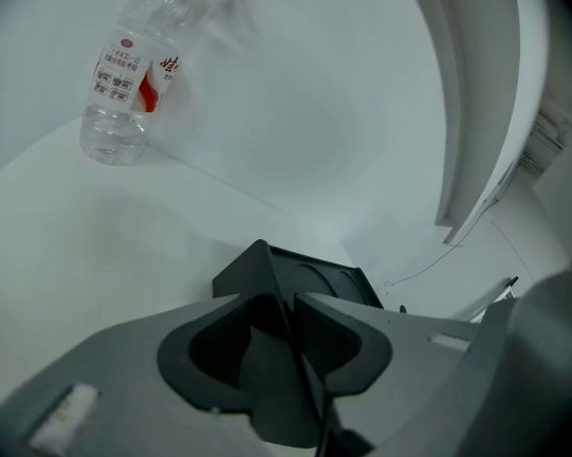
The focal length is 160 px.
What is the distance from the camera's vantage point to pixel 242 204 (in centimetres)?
29.1

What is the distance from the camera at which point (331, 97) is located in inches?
8.83

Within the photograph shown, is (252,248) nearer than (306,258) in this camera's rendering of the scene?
Yes

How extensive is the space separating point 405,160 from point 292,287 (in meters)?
0.505

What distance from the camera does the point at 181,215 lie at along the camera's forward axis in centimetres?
17.2

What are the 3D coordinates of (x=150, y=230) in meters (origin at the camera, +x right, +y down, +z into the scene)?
(-0.139, 0.003, 0.132)

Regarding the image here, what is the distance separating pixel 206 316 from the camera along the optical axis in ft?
0.211

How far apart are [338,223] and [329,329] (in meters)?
0.491

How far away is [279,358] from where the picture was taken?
8.4 centimetres

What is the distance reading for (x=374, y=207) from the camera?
0.530 metres

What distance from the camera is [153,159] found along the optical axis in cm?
18.3

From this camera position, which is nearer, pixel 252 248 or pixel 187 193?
pixel 252 248

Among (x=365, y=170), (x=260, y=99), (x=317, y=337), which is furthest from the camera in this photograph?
(x=365, y=170)

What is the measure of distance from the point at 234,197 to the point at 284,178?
11.5 cm

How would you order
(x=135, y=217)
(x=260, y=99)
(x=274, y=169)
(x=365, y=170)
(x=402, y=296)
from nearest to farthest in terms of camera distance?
(x=135, y=217) → (x=260, y=99) → (x=274, y=169) → (x=365, y=170) → (x=402, y=296)

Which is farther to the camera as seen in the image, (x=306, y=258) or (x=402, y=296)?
(x=402, y=296)

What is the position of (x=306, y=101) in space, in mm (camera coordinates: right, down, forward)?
(38, -209, 219)

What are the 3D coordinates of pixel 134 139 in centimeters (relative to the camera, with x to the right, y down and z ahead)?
(-21.6, -12.9, 15.1)

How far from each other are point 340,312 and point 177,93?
0.300 metres

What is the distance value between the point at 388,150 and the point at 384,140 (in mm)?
41

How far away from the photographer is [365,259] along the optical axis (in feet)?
3.041

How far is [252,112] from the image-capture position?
0.688 ft

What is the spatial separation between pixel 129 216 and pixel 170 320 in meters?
0.136
